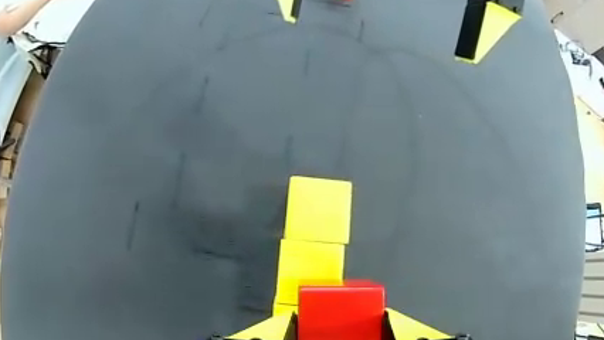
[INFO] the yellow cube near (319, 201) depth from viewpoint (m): 0.144
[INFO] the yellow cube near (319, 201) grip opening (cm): 3.1
